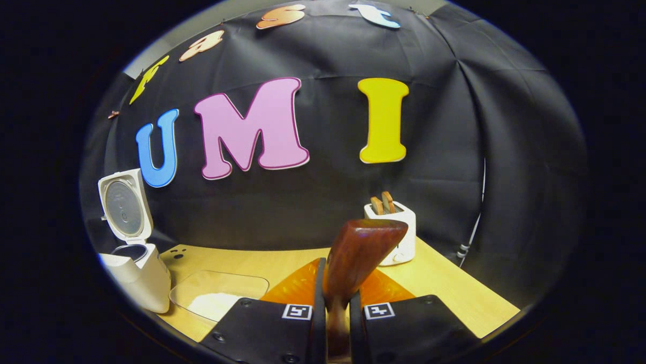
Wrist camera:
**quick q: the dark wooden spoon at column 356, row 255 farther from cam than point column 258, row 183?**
No.

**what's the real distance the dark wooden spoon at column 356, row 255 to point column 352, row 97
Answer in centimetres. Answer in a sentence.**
The dark wooden spoon at column 356, row 255 and point column 352, row 97 are 48.7 cm apart.

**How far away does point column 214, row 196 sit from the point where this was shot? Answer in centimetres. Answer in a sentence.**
From the viewpoint of this photo, point column 214, row 196 is 50.4 cm away.

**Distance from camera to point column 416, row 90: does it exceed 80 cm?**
No.

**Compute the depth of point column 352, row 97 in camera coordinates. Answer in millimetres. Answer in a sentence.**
From where the picture was taken, point column 352, row 97 is about 432 mm away.

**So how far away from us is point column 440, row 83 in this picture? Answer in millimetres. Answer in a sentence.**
Point column 440, row 83 has a depth from the camera of 399 mm.

